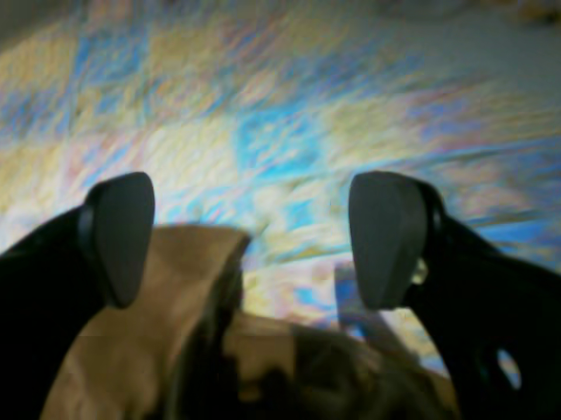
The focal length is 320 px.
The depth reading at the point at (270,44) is 15.1 inches.
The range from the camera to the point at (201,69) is 14.1 inches.
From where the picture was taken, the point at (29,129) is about 12.3 inches away.
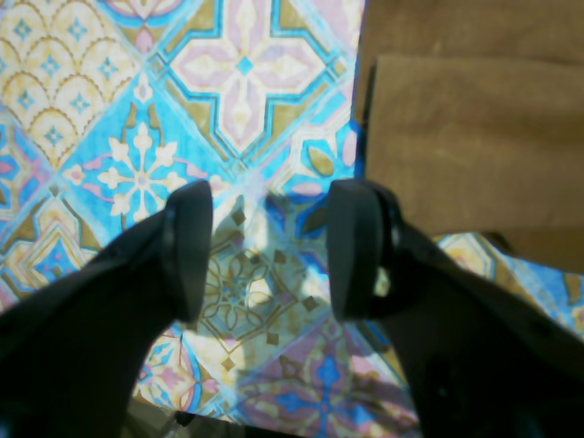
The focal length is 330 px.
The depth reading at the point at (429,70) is 6.4 inches.
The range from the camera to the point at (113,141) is 7.9 inches.
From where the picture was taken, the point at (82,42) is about 7.7 inches away.
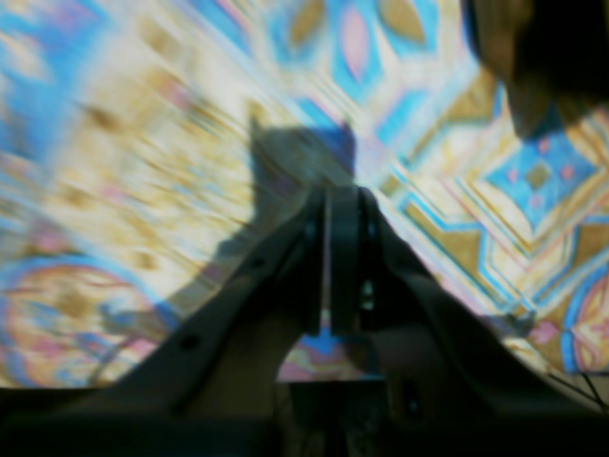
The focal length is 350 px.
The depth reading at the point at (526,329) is 5.3 inches.
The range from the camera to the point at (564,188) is 4.5 inches.
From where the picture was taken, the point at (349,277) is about 3.7 inches away.
